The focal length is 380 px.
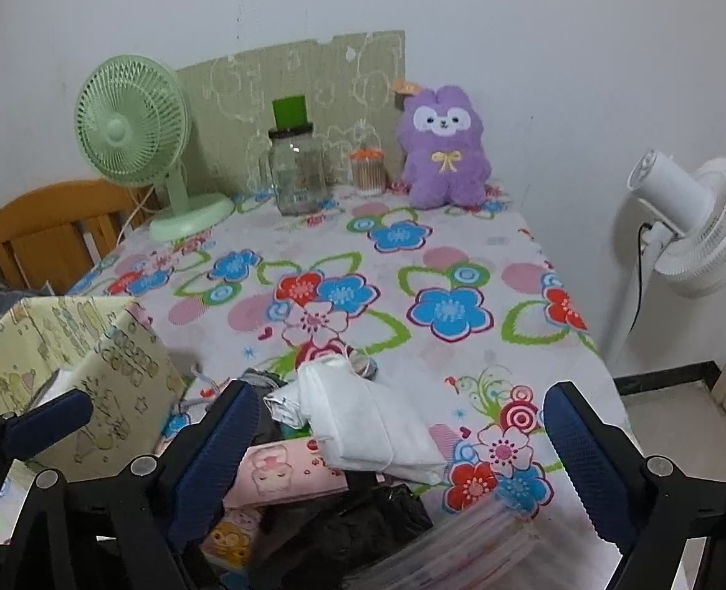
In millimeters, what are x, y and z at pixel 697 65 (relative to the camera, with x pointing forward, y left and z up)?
(452, -676, 475)

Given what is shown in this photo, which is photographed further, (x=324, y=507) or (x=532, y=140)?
(x=532, y=140)

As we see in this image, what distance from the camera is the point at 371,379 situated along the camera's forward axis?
0.30m

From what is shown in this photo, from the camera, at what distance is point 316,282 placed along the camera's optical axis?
0.43 meters

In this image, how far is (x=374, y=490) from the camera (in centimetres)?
19.3

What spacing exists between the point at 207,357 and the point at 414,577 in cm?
26.7

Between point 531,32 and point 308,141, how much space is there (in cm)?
43.7

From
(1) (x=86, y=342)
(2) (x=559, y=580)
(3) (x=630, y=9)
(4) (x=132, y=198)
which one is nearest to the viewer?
(2) (x=559, y=580)

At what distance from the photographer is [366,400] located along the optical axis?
0.683 ft

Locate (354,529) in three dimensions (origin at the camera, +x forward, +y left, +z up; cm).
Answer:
(16.7, 0.7, -11.7)

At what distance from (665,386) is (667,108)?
3.056 feet

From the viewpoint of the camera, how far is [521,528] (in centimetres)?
16.6

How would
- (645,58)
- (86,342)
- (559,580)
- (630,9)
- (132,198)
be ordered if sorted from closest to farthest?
1. (559,580)
2. (86,342)
3. (630,9)
4. (645,58)
5. (132,198)

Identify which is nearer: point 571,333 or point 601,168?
point 571,333

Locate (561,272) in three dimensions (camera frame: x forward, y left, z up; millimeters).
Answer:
(769, -439, 48)

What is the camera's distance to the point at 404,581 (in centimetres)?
14.9

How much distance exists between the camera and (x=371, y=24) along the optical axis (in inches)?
21.25

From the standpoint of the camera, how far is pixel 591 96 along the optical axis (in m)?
0.55

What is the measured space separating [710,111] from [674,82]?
0.13 meters

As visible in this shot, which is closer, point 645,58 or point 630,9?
point 630,9

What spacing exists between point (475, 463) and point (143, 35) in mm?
886

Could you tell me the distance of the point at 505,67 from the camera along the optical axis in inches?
21.81

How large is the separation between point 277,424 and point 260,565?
9.8 centimetres
